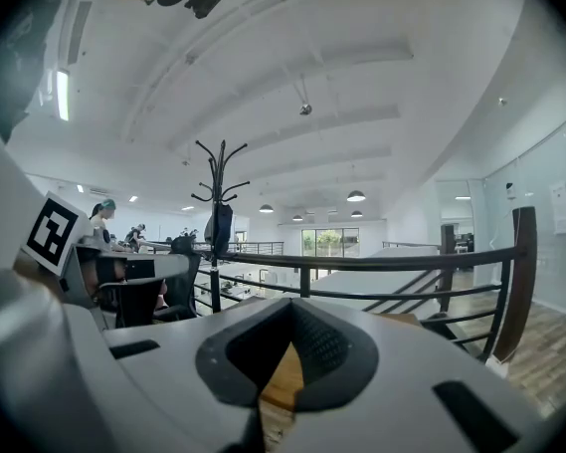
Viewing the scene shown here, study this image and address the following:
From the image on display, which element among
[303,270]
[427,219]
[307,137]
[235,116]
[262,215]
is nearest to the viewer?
[303,270]

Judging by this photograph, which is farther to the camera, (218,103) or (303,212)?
(303,212)

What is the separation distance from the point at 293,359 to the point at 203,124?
422.8 centimetres

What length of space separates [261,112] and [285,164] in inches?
87.20

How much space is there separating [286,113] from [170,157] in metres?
3.723

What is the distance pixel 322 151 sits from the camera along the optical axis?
4.021m

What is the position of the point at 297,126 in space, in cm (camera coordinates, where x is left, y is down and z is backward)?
(-34.1, -237.1, -317.8)

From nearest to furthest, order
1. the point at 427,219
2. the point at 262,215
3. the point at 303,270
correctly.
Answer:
the point at 303,270 → the point at 427,219 → the point at 262,215

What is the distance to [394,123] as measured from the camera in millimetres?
2566

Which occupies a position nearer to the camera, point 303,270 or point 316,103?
point 303,270

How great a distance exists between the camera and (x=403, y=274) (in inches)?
68.60

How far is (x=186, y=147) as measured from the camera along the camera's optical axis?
3.467 meters

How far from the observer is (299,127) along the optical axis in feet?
10.553

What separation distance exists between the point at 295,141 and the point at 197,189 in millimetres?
4040

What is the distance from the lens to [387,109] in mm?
2277

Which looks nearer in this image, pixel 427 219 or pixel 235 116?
pixel 427 219

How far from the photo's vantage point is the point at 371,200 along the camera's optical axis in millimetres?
5803

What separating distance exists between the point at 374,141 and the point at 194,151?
4957 millimetres

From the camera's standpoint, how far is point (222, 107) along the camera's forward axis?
8.181 ft

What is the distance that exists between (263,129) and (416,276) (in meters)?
4.178

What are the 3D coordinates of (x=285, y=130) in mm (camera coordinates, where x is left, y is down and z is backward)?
(-61, -2370, -3354)

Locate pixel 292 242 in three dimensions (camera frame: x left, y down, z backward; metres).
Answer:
(-0.441, 0.709, -6.626)

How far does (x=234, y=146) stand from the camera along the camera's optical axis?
3825 millimetres
